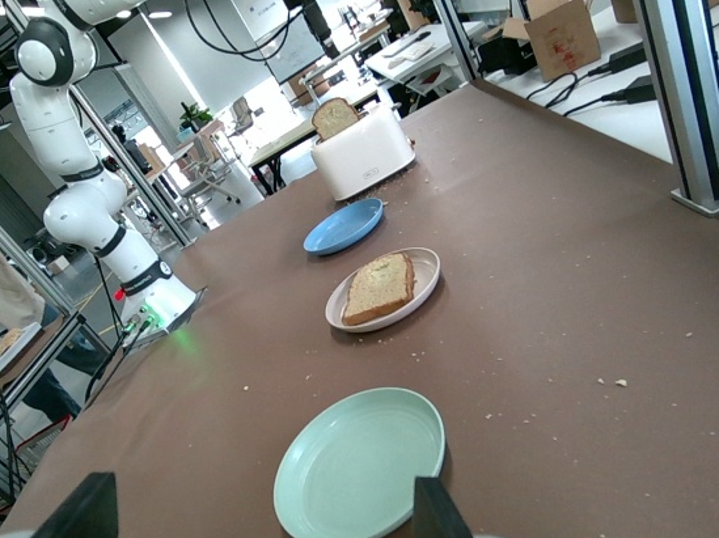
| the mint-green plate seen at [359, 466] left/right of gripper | right |
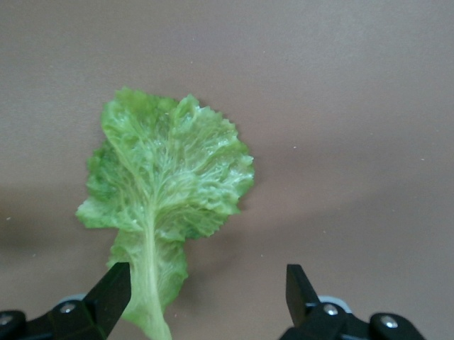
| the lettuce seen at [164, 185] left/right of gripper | left |
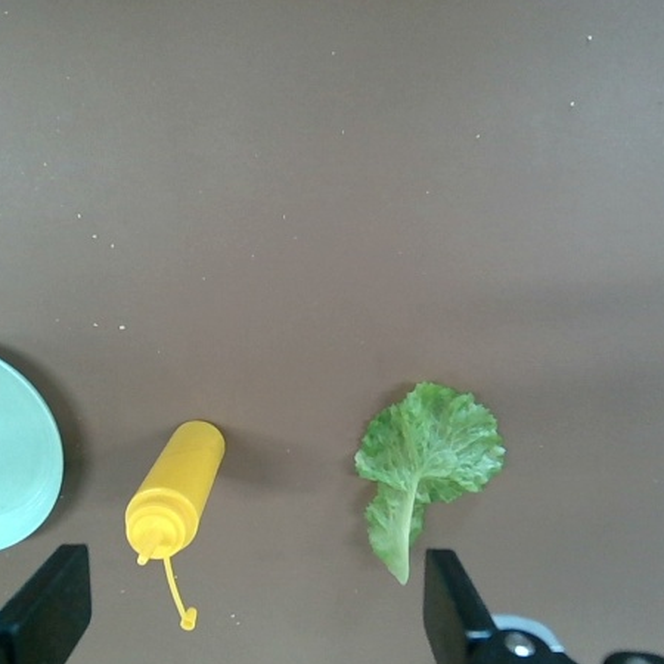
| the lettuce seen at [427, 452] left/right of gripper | right |
